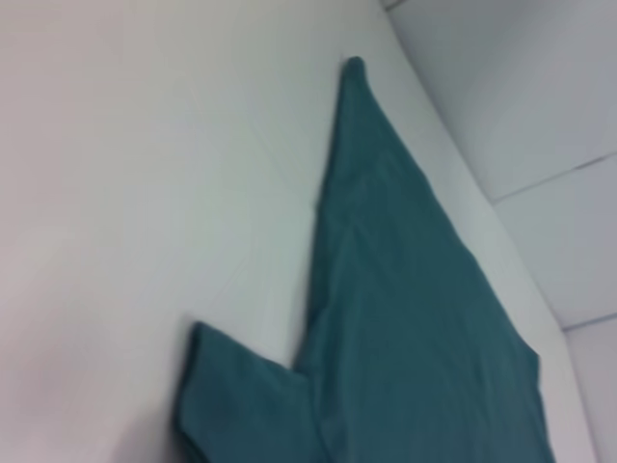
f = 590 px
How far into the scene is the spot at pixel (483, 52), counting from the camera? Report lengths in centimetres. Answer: I'd say 88.5 cm.
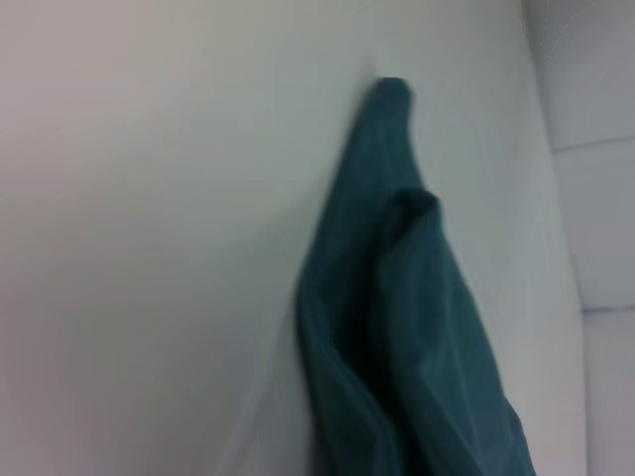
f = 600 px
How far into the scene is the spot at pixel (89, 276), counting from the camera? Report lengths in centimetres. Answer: I'd say 13.3 cm.
